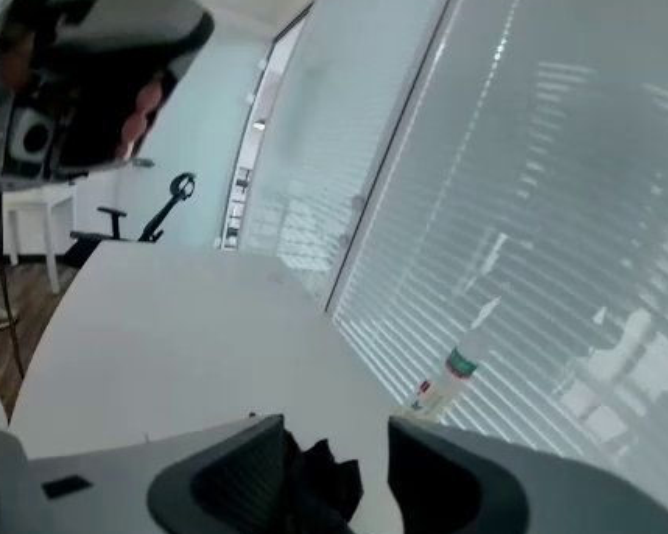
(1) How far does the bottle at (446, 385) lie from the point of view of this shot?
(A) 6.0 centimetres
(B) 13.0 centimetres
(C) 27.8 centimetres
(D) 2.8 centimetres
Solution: C
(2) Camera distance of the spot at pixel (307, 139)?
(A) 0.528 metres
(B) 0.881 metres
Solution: B
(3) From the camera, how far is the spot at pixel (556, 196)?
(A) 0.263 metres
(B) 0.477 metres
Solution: A
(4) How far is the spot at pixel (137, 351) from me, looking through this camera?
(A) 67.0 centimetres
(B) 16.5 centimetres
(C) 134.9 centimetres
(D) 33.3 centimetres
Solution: D
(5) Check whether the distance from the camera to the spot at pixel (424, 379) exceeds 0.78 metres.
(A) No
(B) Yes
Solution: A
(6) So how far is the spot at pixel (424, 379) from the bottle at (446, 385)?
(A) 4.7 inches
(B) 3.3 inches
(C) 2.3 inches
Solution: A
